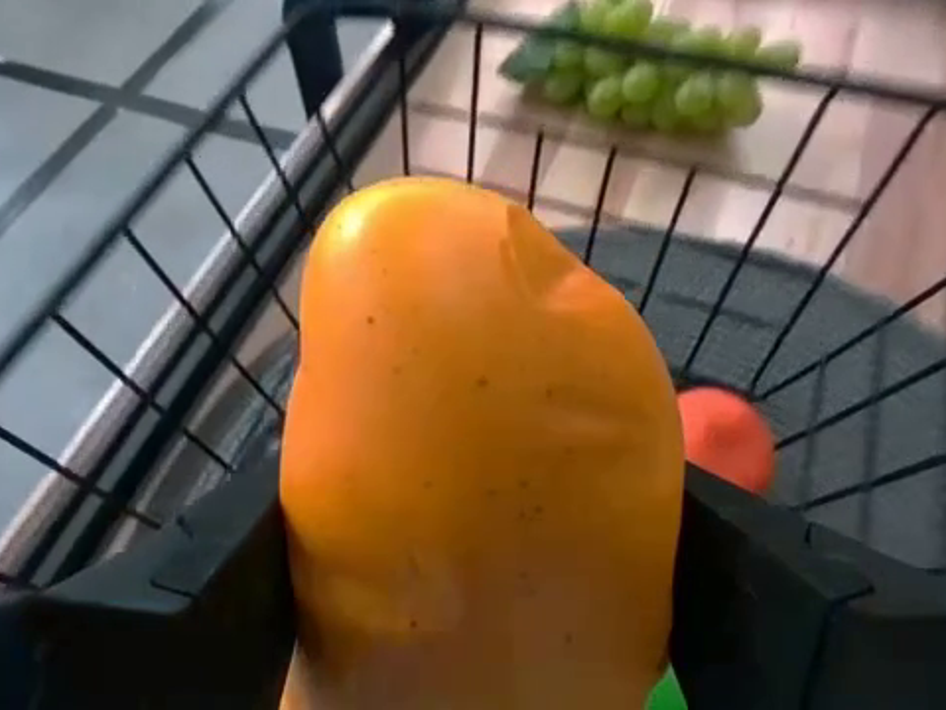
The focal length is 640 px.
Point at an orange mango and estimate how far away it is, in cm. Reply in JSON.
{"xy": [477, 434], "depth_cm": 7.2}
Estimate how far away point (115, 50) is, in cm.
190.8
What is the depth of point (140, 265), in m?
1.46
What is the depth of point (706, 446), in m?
0.20
